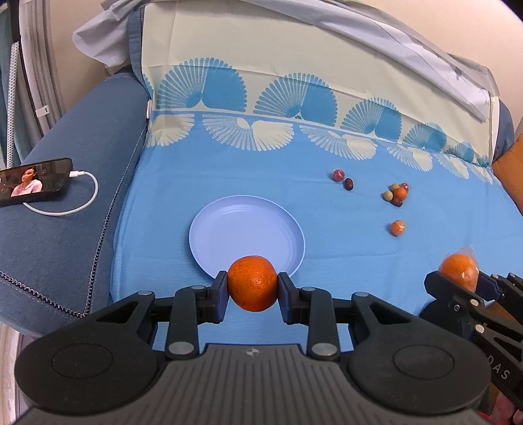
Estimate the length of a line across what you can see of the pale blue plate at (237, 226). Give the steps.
Physical size ≈ 20.2 cm
Edge pixels: (189, 237), (303, 234)
Size in the image = √((303 − 189)² + (237 − 234)²) = 114 px
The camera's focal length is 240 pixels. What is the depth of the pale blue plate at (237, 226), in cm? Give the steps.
Distance from the camera = focal length × physical size / size in the image = 240 × 20.2 / 114 = 42.5 cm
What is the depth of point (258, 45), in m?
0.563
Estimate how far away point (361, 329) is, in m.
0.075
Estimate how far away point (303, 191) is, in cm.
55.0
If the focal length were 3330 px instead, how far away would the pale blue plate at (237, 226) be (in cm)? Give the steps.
Distance from the camera = focal length × physical size / size in the image = 3330 × 20.2 / 114 = 590.1 cm
